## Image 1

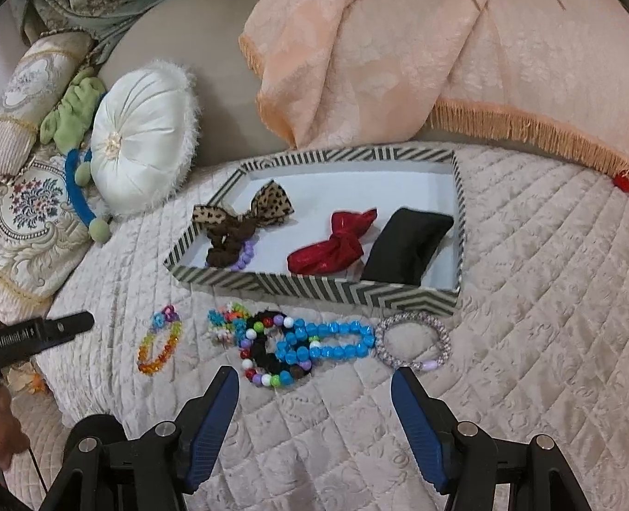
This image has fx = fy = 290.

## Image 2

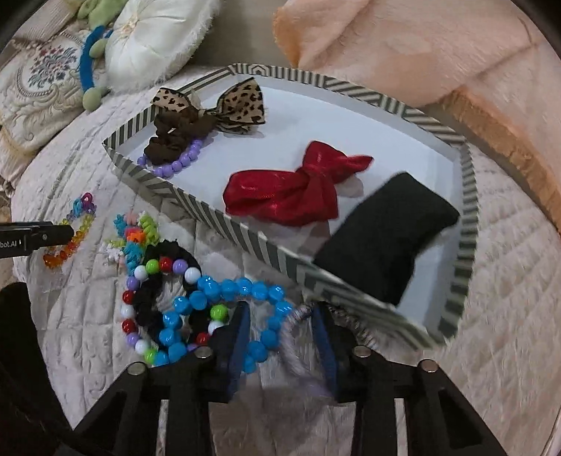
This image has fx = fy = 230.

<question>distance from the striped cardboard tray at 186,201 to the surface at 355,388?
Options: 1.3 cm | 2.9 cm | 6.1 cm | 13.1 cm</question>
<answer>13.1 cm</answer>
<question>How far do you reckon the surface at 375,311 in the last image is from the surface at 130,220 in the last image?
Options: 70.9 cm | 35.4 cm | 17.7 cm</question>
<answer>17.7 cm</answer>
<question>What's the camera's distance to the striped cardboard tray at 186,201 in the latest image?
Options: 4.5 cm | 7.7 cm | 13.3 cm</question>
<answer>13.3 cm</answer>
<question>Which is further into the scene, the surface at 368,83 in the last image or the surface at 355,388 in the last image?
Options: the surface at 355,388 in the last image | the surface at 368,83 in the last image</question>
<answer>the surface at 368,83 in the last image</answer>
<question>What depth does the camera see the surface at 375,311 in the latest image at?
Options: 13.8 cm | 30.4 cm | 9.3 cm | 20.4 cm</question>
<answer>9.3 cm</answer>
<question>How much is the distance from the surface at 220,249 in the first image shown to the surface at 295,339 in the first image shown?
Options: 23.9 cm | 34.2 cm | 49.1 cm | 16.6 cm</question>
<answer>16.6 cm</answer>
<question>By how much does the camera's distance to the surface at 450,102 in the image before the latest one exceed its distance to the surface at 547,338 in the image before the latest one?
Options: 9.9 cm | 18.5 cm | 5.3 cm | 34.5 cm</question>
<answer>18.5 cm</answer>
